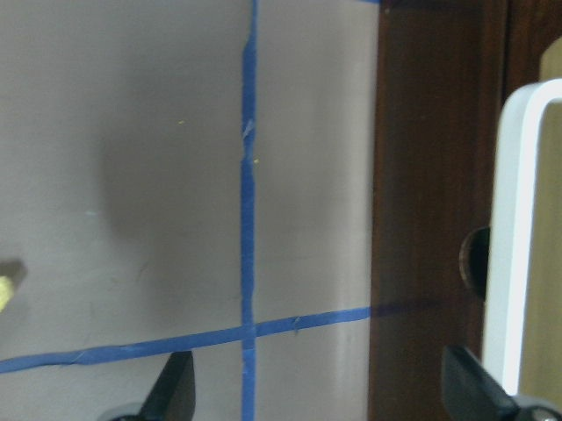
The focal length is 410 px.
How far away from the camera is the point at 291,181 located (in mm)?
309

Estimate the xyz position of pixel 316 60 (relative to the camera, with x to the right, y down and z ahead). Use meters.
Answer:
(0.024, -0.114, 0.311)

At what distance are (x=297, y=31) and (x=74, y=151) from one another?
17.8 centimetres

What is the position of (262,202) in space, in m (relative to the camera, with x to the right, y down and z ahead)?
(-0.016, -0.006, 0.301)

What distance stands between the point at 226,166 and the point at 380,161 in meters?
0.129

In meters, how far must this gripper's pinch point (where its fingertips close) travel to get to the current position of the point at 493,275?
0.095

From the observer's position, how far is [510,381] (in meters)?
0.186

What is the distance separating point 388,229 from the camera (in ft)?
1.103

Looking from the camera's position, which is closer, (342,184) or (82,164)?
(82,164)

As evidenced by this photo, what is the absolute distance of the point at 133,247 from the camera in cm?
26.7

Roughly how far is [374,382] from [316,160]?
0.648 ft

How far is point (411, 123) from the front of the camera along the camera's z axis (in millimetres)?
329

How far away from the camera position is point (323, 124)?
0.317 meters

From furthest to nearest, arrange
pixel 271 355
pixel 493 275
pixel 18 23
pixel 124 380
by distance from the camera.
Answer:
pixel 271 355
pixel 124 380
pixel 18 23
pixel 493 275

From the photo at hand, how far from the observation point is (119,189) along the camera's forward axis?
26.1 centimetres

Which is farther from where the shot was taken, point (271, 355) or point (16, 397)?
point (271, 355)

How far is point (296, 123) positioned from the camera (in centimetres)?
30.8

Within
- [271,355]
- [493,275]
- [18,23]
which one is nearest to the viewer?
[493,275]

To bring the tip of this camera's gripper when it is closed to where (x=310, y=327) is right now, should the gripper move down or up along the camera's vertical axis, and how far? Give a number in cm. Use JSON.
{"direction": "down", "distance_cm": 3.6}

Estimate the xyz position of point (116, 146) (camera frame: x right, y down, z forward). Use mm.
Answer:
(-107, -40, 258)

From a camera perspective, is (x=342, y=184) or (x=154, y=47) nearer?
(x=154, y=47)

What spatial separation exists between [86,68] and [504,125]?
23.6 centimetres

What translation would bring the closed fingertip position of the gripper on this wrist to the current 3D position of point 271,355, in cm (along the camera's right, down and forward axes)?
(-2.2, 5.4, 15.2)

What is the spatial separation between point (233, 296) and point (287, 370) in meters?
0.078

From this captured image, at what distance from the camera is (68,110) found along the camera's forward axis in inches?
9.69

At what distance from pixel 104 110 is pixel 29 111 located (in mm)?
41

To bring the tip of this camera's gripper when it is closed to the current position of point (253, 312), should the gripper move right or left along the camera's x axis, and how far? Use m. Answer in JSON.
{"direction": "left", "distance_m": 0.035}
